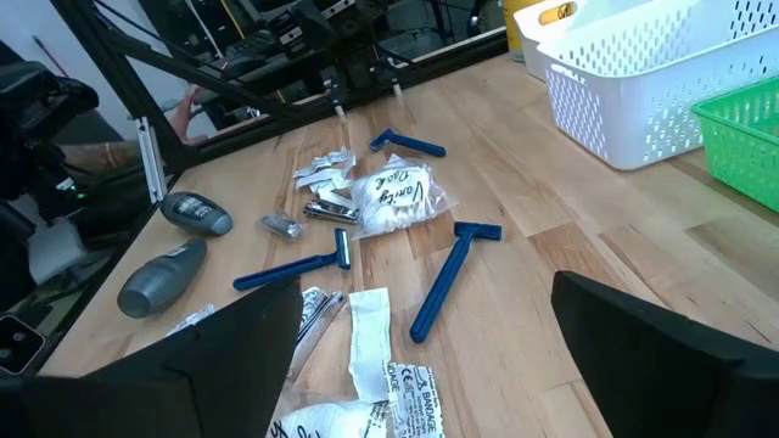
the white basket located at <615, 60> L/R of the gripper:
Right.
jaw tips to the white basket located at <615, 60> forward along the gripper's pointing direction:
33.8 centimeters.
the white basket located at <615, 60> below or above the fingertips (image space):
Above.
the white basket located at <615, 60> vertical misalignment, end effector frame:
Up by 6.8 centimeters.
